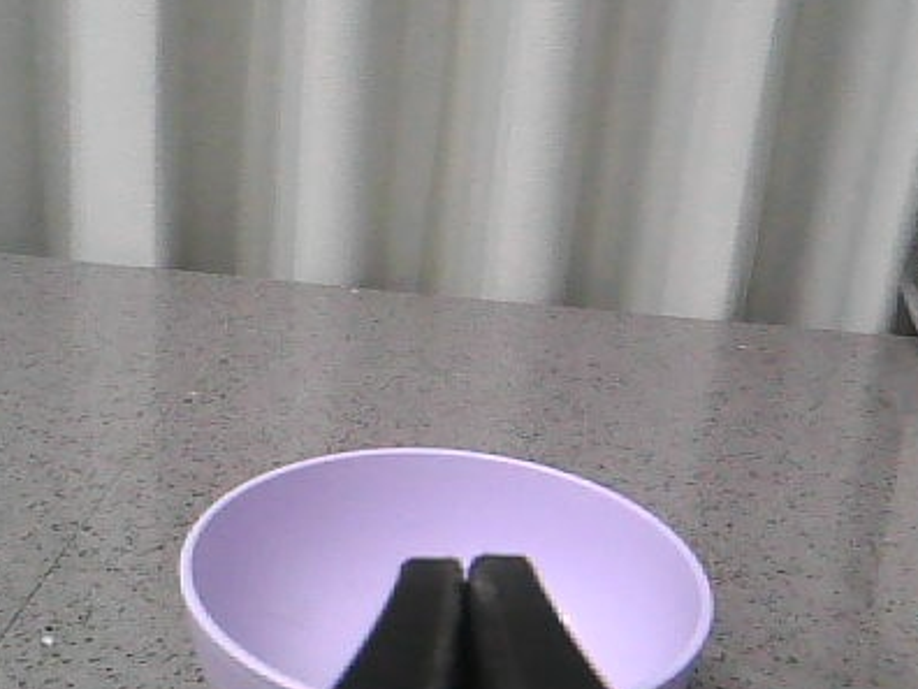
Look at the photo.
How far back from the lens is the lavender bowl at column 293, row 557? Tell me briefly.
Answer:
Approximately 13.0 in.
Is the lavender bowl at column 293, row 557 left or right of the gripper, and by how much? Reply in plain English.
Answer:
Roughly 1.9 in left for the lavender bowl at column 293, row 557.
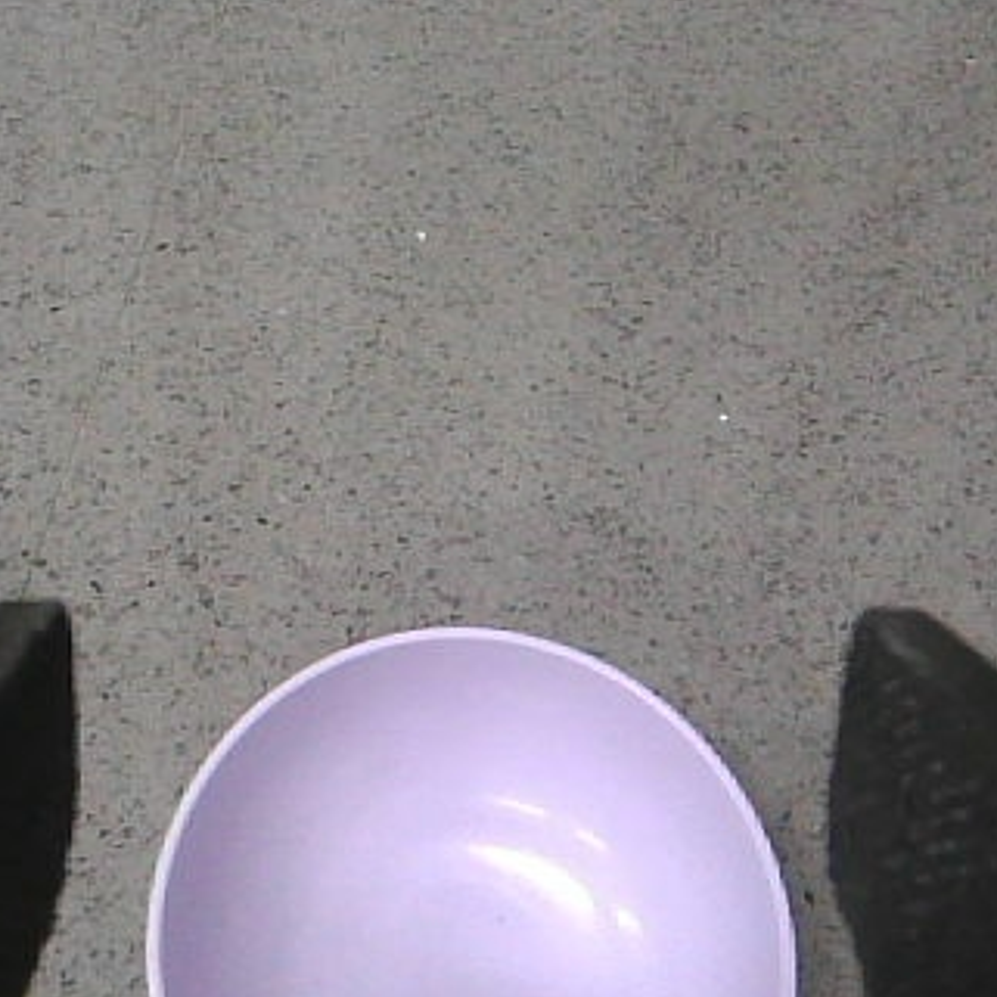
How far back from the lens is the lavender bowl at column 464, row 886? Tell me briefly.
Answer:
Approximately 14.3 in.
